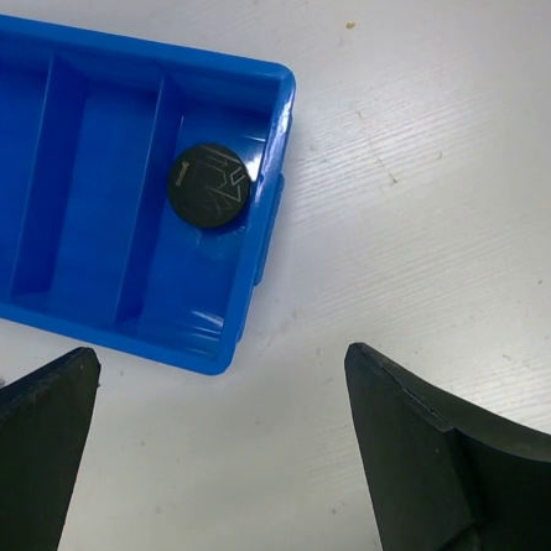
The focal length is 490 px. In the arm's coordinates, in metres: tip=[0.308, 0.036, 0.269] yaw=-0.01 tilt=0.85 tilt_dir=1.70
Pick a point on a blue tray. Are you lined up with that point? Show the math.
Blue tray: at (32, 218)
Where the gripper would land if it went straight down: (281, 305)
Gap right in the picture ≈ -0.180 m
Gap up in the picture ≈ 0.068 m
Picture right, in the arm's axes = (cos(yaw), sin(yaw)) = (cos(-0.01), sin(-0.01)) = (1.000, -0.010)
Picture up, in the arm's axes = (-sin(yaw), cos(yaw)) = (0.010, 1.000)
Move = gap right * picture right + gap up * picture up = -0.180 * (1.000, -0.010) + 0.068 * (0.010, 1.000) = (-0.179, 0.070) m
New position = tip + move = (0.308, 0.036) + (-0.179, 0.070) = (0.129, 0.106) m
Distance to move = sqrt((-0.179)^2 + 0.070^2) = 0.192 m
Lined up (within 0.02 m)? 0.192 >= 0.02, so no
